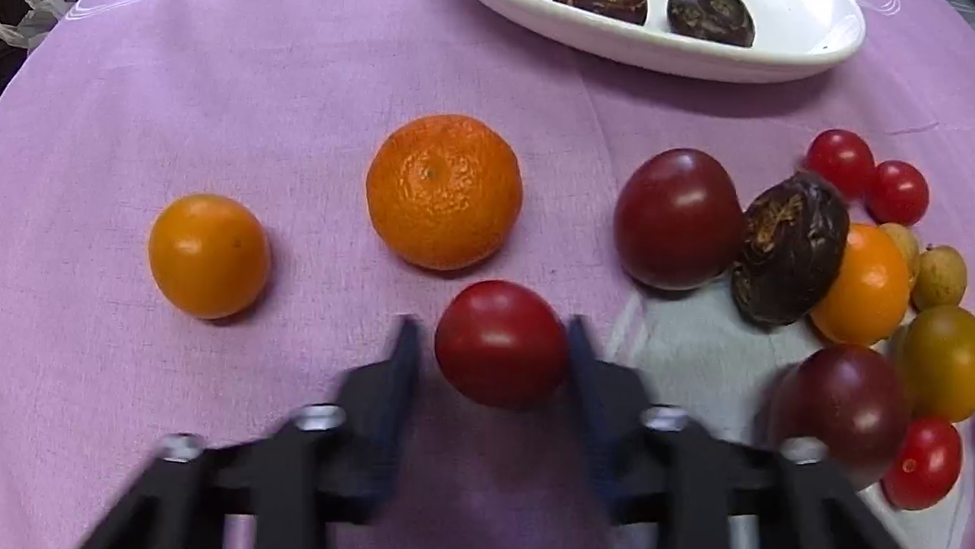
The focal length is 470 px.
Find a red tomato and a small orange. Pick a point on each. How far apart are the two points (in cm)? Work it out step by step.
Red tomato: at (501, 343), depth ~ 10.0 cm
Small orange: at (208, 256), depth ~ 10.9 cm
Offset across the image ~ 7.9 cm
Depth offset = 10.9 - 10.0 = 0.9 cm
Straight-line distance = sqrt(offset across the image**2 + depth offset**2) = sqrt(7.9**2 + 0.9**2) = 8.0 cm
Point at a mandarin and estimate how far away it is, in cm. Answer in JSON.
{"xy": [443, 192], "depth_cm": 12.0}
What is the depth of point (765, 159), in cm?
16.4
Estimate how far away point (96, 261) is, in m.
0.134
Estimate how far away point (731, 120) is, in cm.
17.5
